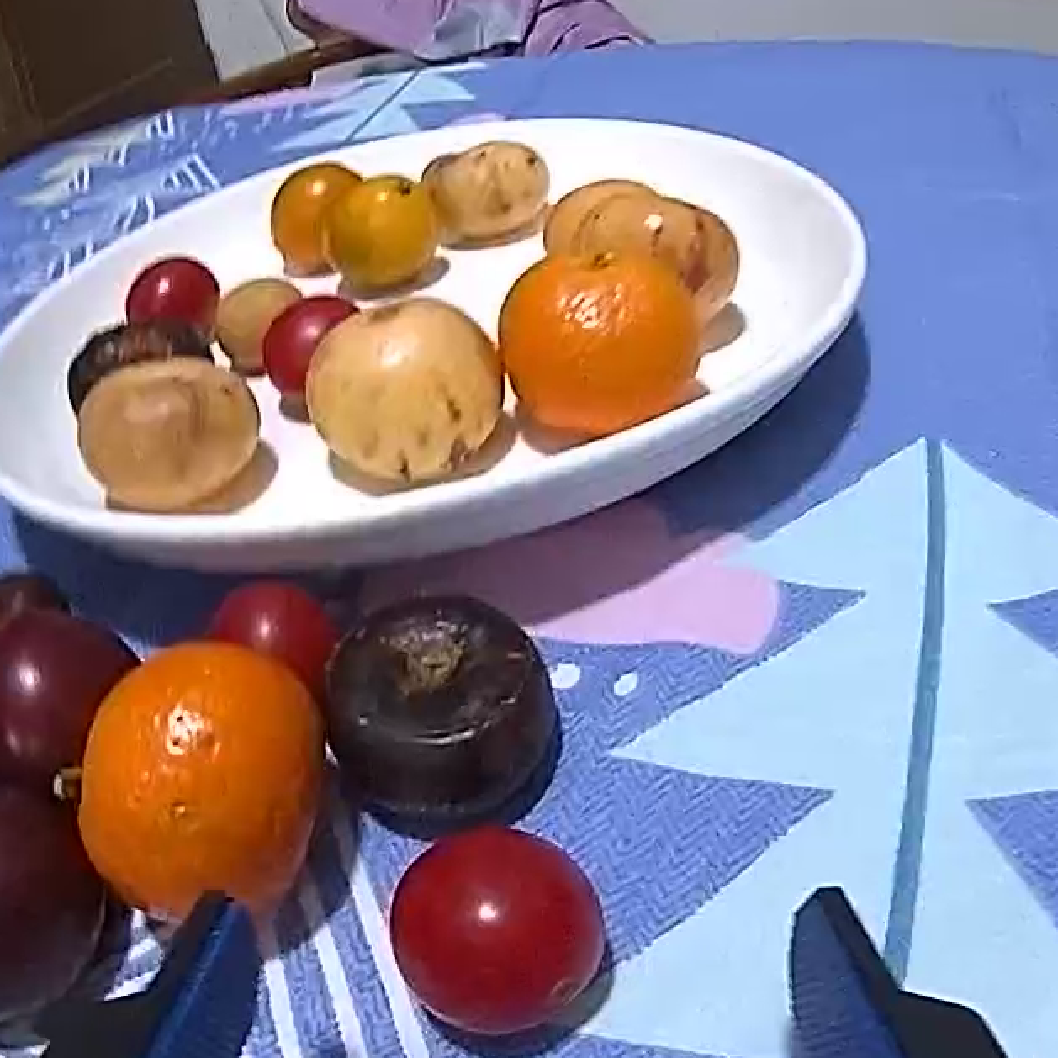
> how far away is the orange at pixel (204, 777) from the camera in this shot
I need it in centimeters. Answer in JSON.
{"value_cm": 14.6}
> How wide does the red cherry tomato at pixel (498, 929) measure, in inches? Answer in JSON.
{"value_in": 1.2}
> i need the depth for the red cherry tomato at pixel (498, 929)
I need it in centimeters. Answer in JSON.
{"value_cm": 13.6}
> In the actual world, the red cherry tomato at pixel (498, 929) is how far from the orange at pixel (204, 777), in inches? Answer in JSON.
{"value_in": 1.9}
